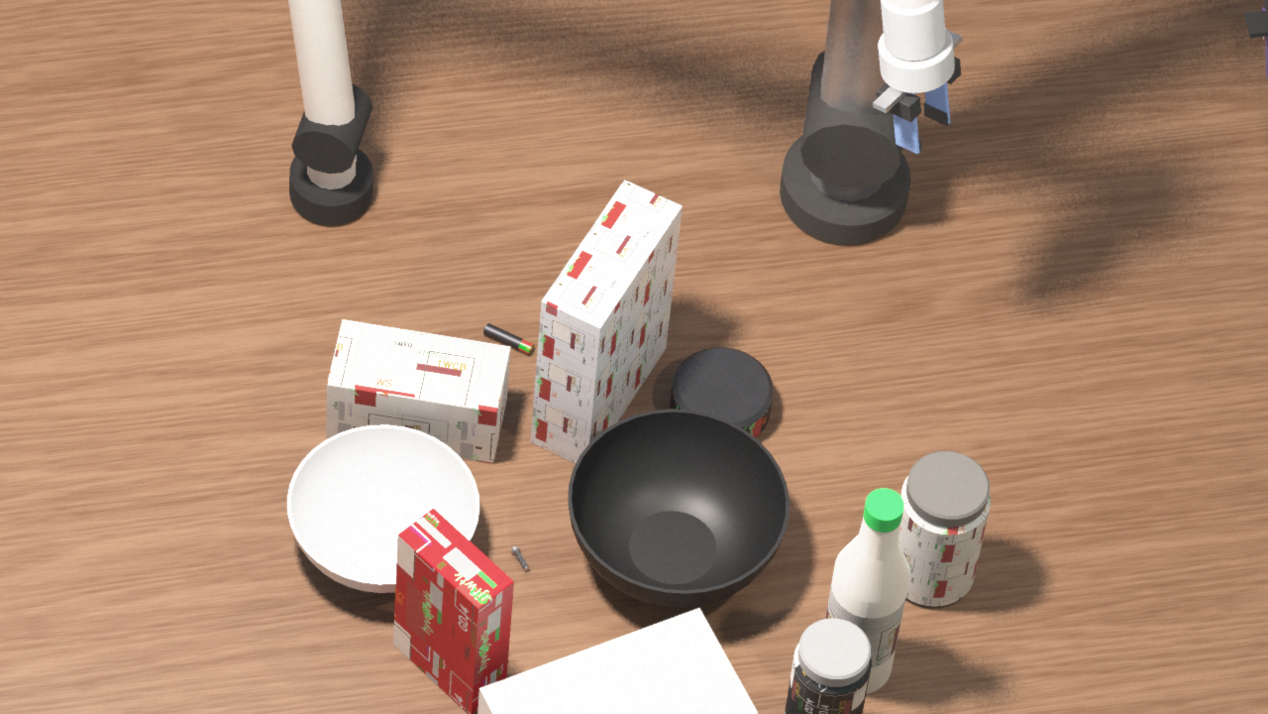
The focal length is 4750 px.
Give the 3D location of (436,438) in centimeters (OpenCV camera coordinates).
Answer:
(-16.2, 6.7, 389.6)

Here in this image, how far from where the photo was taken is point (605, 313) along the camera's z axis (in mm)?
3803

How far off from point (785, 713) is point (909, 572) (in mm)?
155

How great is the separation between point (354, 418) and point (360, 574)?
139 millimetres

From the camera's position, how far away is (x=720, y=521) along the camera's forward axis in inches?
154.53

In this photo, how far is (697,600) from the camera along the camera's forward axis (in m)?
3.82

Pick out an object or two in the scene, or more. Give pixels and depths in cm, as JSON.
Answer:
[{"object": "bowl", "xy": [678, 507], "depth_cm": 393.3}]

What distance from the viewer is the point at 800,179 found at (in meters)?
4.11

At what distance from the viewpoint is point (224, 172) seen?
162.00 inches

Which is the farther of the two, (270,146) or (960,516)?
(270,146)

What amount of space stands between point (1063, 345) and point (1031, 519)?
0.18 metres

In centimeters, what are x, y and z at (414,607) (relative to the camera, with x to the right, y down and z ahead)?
(-17.4, 19.8, 376.8)

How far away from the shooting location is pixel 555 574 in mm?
3892

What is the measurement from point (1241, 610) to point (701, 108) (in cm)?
67.3

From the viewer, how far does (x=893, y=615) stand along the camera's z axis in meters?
3.76

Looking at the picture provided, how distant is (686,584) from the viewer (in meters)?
3.89
